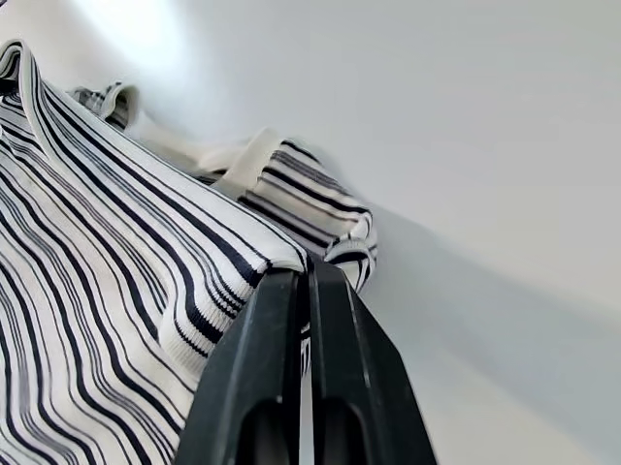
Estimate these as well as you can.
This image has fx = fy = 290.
The camera's distance to point (618, 320) is greater than its distance to point (323, 323) by 3.5 centimeters.
The distance from point (182, 122) to point (80, 115) is 6.6 centimeters.
From where the picture was taken, point (182, 122) is about 21.0 centimeters away.
The camera sees point (45, 187) at a depth of 20.8 centimeters.
From the viewpoint of this photo, point (80, 115) is 19.8 centimeters away.
The picture puts point (66, 254) at a depth of 18.6 centimeters.
